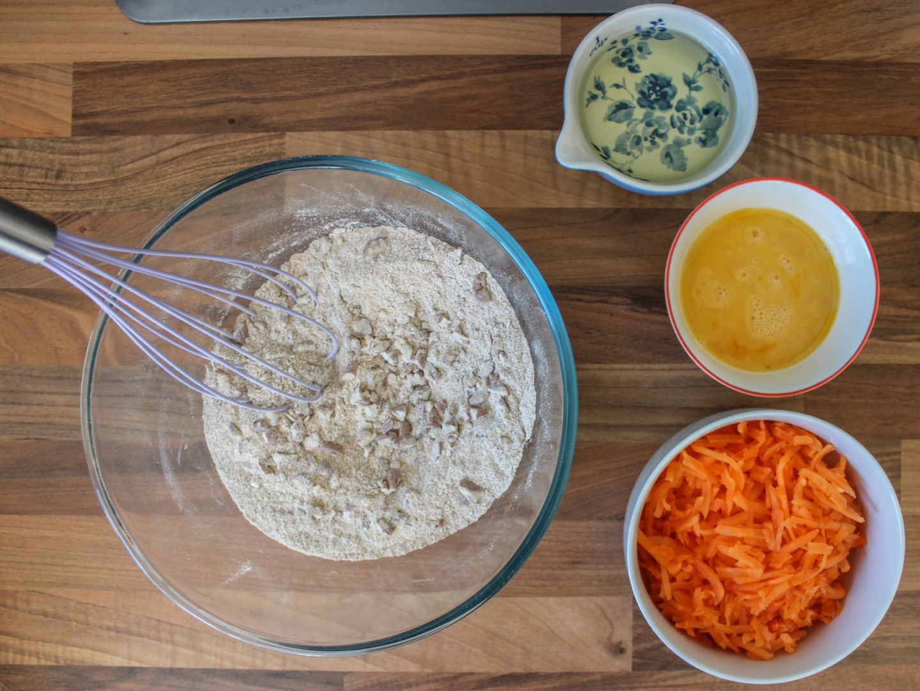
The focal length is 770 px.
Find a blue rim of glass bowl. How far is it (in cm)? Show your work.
Pixel: (566, 413)
Edges: (249, 641), (459, 196)
Size in pixels = √((459 − 249)² + (641 − 196)²) = 492 px
Real size ≈ 24.7 cm
Distance = focal length × real size ÷ size in pixels = 770 × 24.7 ÷ 492 = 38.7 cm
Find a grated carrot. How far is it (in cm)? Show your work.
Pixel: (750, 536)
Edges: (708, 641), (796, 426)
Size in pixels = √((796 − 708)² + (641 − 426)²) = 232 px
Real size ≈ 11.9 cm
Distance = focal length × real size ÷ size in pixels = 770 × 11.9 ÷ 232 = 39.5 cm
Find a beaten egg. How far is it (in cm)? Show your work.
Pixel: (759, 289)
Edges: (739, 209), (777, 368)
Size in pixels = √((777 − 739)² + (368 − 209)²) = 163 px
Real size ≈ 8.4 cm
Distance = focal length × real size ÷ size in pixels = 770 × 8.4 ÷ 163 = 39.7 cm
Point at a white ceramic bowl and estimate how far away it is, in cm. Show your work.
Pixel: (861, 574)
Edges: (629, 582), (903, 544)
Size in pixels = √((903 − 629)² + (582 − 544)²) = 277 px
Real size ≈ 13.7 cm
Distance = focal length × real size ÷ size in pixels = 770 × 13.7 ÷ 277 = 38.1 cm
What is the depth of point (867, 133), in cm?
43.4
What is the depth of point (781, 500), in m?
0.390
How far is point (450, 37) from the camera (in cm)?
43.3
